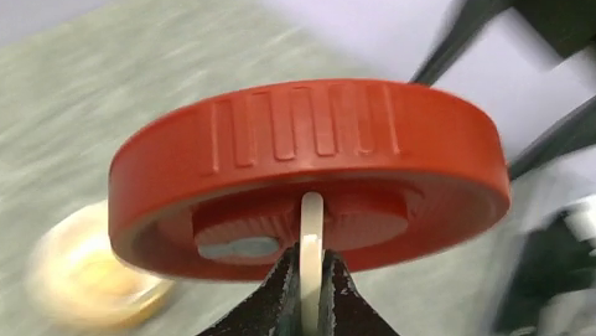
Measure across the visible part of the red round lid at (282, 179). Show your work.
Real size ≈ 10.5 cm
Edges: (108, 197), (505, 158)
Size in pixels = √((505 − 108)² + (197 − 158)²) = 399 px
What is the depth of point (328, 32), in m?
0.898
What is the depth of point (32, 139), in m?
0.556
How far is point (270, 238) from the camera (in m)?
0.148
